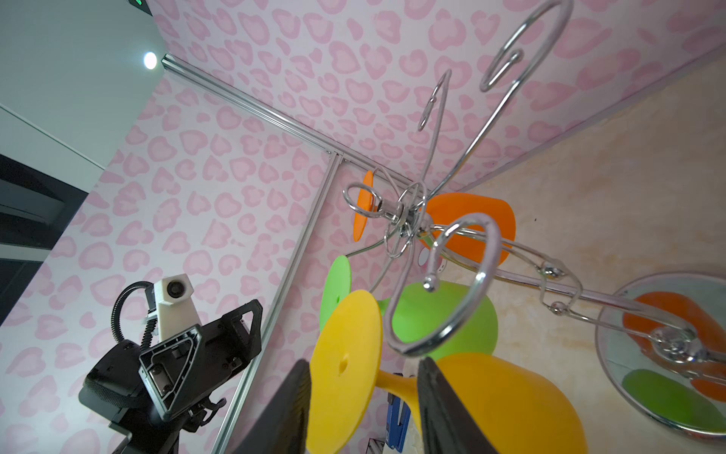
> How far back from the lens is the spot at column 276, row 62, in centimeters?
64 cm.
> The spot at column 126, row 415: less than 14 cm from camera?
Nope.
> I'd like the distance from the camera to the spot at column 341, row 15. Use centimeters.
48 cm.
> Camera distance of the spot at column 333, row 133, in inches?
32 in.
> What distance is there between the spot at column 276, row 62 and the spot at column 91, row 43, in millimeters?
1847 mm.
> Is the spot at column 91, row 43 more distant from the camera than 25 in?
Yep.
